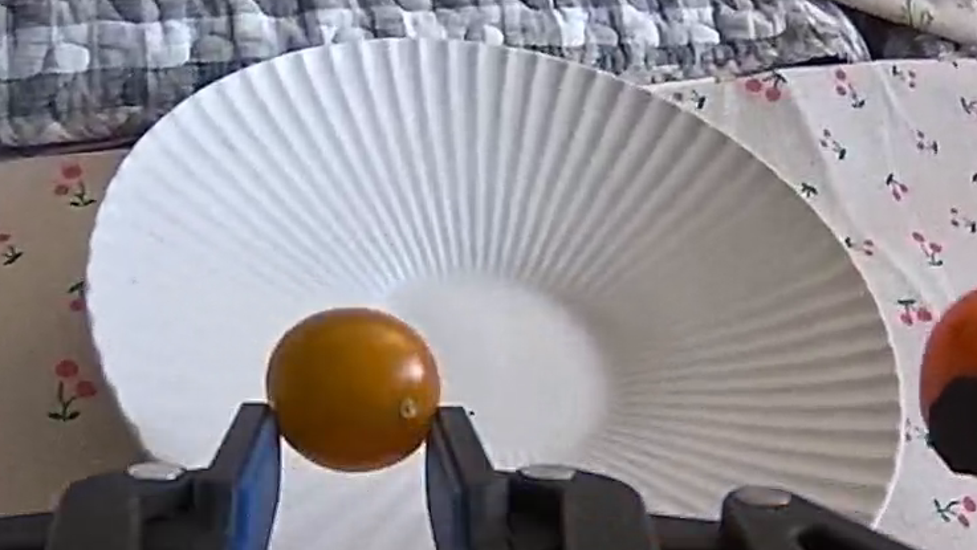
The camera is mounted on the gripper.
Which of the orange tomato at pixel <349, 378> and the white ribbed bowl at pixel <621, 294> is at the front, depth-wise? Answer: Pretty sure it's the orange tomato.
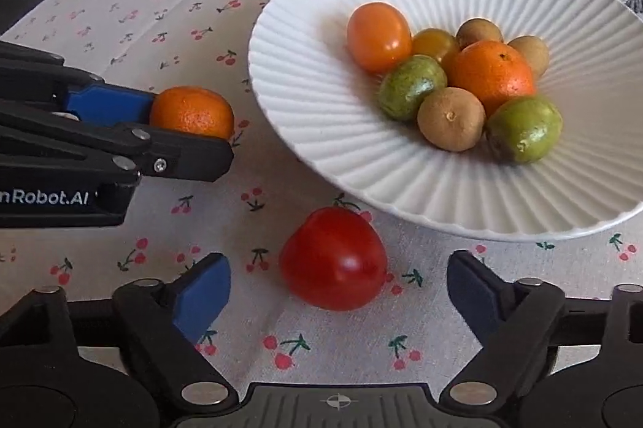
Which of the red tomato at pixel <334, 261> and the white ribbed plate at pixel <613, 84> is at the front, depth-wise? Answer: Pretty sure it's the red tomato.
